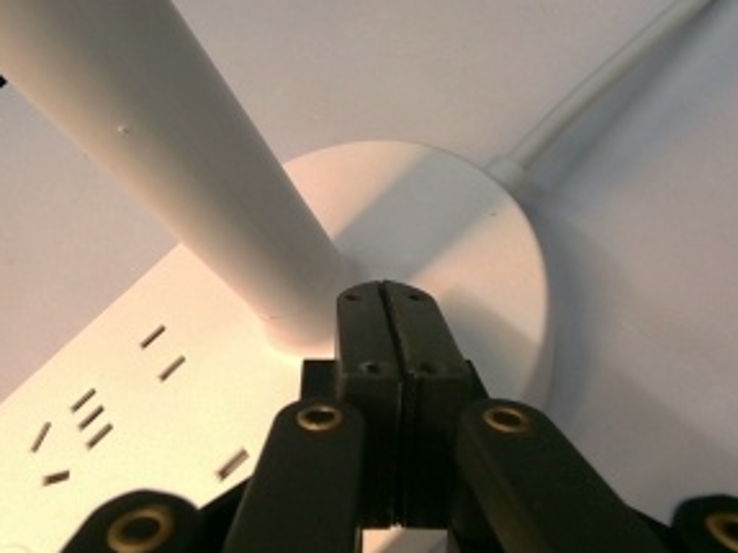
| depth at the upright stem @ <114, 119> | 2.7 inches |
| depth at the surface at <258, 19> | 10.1 inches |
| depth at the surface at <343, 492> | 2.2 inches |
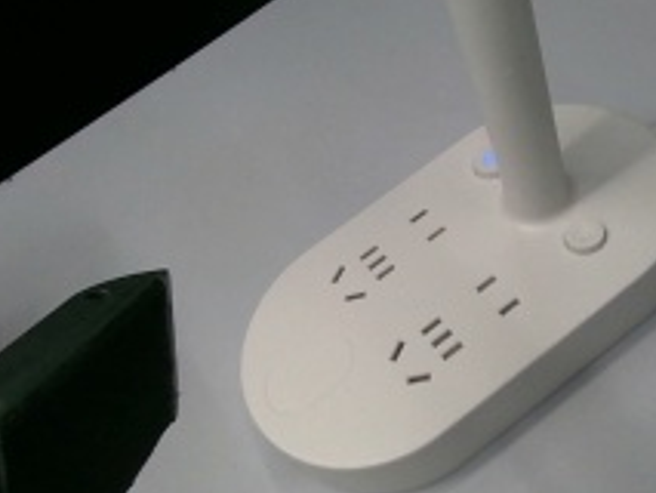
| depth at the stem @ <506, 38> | 7.0 inches |
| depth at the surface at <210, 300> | 12.7 inches |
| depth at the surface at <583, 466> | 8.2 inches |
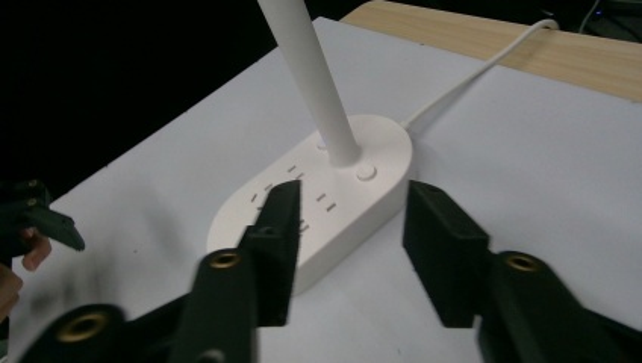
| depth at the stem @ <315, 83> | 7.7 inches |
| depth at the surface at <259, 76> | 17.8 inches |
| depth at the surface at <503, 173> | 9.3 inches |
